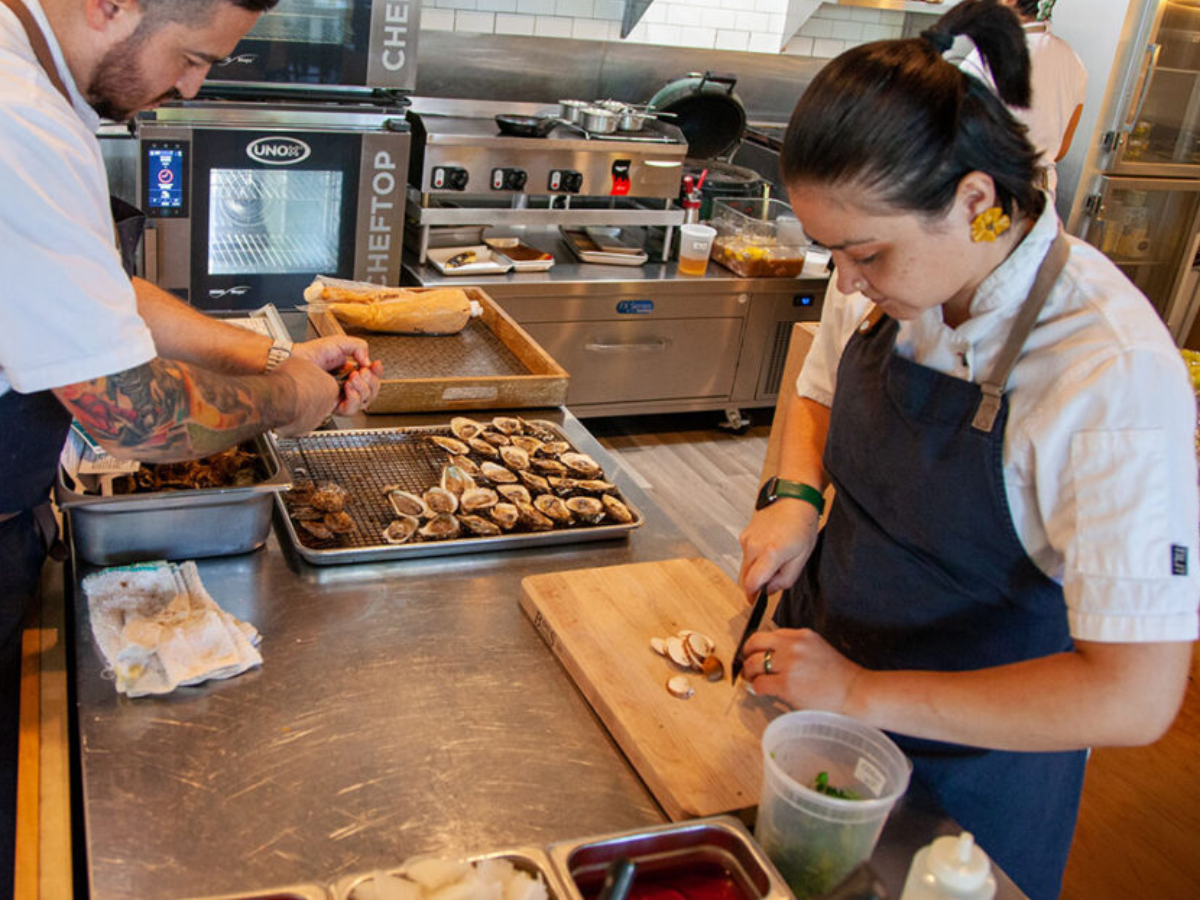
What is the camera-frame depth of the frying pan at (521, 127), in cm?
471.5
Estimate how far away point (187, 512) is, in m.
1.83
